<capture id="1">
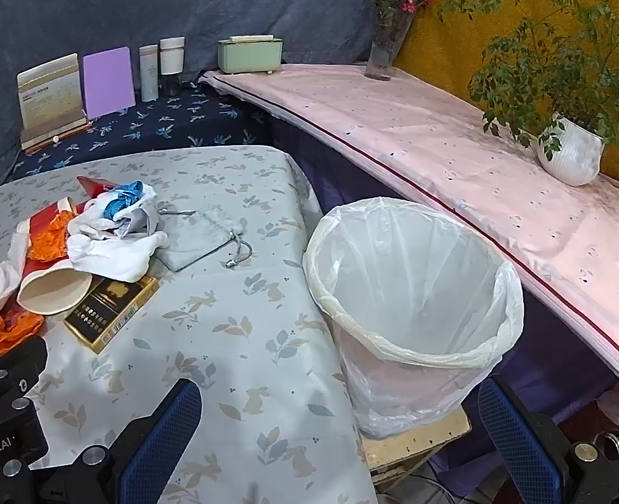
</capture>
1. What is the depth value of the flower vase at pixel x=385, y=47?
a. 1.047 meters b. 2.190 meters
a
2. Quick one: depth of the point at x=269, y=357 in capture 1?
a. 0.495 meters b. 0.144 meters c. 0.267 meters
c
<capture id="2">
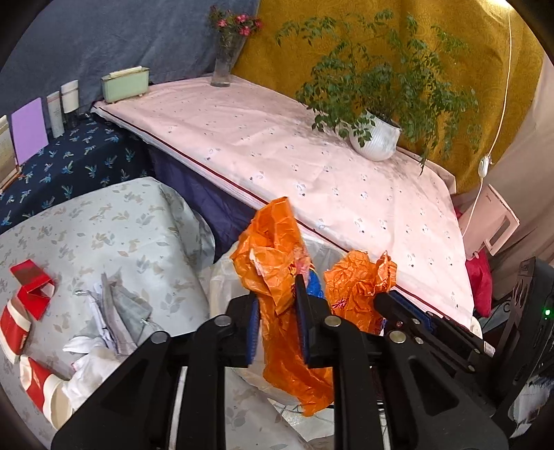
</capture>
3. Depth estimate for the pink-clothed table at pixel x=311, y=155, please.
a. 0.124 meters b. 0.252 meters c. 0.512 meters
c
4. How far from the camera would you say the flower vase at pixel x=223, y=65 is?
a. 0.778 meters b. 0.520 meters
a
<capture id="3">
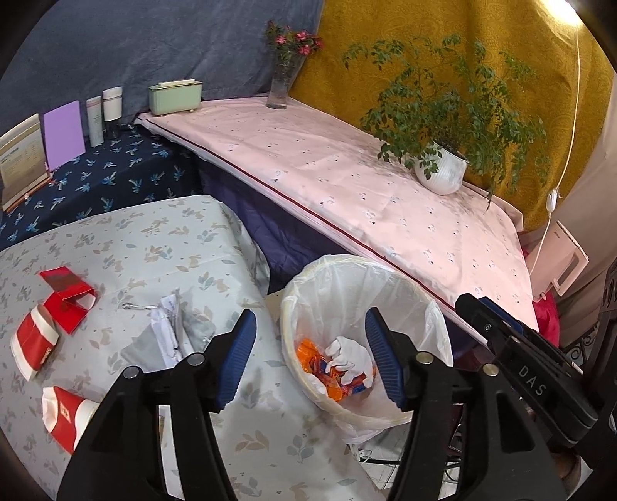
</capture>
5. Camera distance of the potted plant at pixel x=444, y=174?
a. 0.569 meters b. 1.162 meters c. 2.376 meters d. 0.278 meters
a
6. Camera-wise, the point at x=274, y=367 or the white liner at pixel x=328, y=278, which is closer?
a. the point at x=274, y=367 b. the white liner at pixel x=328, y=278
a
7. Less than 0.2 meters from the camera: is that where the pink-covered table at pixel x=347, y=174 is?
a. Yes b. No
b
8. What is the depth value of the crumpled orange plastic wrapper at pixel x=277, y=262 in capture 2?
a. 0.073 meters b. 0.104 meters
b
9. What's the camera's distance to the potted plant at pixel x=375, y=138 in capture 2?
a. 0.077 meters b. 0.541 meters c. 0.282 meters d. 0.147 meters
b
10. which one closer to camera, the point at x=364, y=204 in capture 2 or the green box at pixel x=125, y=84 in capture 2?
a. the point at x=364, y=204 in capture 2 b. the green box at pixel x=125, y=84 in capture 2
a
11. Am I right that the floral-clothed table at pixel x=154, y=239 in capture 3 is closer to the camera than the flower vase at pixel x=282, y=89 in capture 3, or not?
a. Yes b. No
a
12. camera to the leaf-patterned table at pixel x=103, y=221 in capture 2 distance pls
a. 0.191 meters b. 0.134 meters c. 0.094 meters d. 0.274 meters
d
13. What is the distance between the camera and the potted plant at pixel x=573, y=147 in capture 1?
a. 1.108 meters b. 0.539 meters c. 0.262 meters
b
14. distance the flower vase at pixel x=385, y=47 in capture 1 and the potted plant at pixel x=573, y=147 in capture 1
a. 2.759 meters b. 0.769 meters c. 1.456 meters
b
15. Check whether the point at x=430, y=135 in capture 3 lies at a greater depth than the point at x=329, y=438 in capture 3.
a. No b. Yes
b
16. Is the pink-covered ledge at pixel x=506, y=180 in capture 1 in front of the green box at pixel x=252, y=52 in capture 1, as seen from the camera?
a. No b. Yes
b
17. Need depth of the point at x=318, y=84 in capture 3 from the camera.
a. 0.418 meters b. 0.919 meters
b
